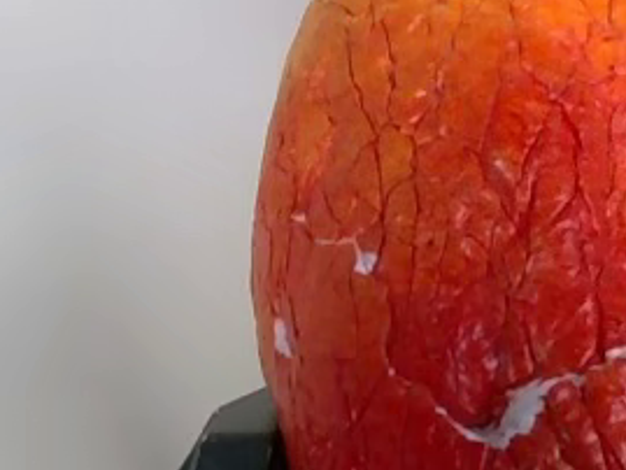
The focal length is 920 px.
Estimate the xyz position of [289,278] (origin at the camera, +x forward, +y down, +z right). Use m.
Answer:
(0.072, 0.003, -0.002)

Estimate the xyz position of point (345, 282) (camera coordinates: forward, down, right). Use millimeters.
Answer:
(68, 4, 2)

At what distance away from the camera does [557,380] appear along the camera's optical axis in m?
0.061

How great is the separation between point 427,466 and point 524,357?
0.010 metres

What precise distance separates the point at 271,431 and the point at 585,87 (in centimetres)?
3.6

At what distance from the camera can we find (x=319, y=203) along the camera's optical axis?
0.236 ft

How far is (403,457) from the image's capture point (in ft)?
0.204

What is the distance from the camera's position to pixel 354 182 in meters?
0.070

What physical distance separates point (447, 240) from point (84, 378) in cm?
11.6

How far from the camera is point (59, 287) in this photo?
18.1 centimetres

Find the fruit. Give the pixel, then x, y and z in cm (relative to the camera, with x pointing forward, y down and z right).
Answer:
[487,361], at (6.2, 0.9, 1.2)

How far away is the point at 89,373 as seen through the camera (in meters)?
0.168

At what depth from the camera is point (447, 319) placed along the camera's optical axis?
6.4 cm

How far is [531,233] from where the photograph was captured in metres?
0.065
